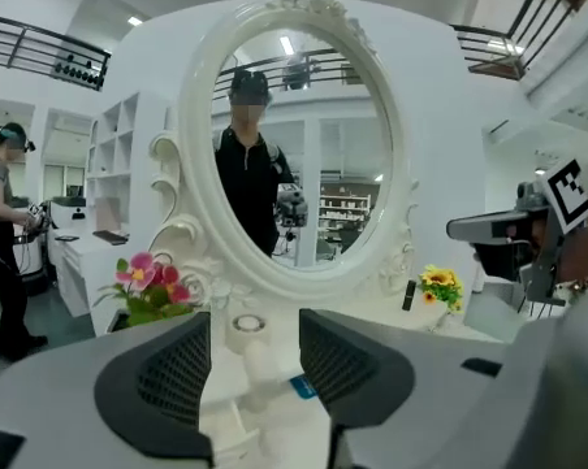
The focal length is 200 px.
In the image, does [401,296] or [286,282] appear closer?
[286,282]

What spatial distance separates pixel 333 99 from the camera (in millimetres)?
2487

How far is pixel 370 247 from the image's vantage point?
46.6 centimetres

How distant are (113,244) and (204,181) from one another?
1259 millimetres

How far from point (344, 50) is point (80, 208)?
276.8 cm

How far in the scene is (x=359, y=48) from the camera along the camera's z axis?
1.217 ft

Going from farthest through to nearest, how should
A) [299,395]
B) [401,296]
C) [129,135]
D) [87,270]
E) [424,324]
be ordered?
[129,135] → [87,270] → [401,296] → [424,324] → [299,395]

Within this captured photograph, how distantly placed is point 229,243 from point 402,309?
43.9 centimetres

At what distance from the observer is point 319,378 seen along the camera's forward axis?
0.083m

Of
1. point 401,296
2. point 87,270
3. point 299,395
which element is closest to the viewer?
point 299,395

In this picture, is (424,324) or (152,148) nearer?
(152,148)

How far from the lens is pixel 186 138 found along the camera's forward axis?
0.227 m

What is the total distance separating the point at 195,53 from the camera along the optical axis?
20.9 centimetres

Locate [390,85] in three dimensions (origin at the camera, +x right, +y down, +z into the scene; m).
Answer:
(0.266, -0.373, 0.414)

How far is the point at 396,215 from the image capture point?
0.487 m

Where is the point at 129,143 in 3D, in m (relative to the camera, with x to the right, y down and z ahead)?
(-1.155, -0.651, 1.004)

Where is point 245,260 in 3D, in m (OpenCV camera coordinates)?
(-0.076, 0.042, 0.303)

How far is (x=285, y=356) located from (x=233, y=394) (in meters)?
0.097

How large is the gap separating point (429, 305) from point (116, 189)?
6.769 ft

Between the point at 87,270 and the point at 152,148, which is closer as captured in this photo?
the point at 152,148

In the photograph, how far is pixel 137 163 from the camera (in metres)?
1.006

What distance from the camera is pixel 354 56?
0.394 meters

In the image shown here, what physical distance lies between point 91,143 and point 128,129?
2.327 ft
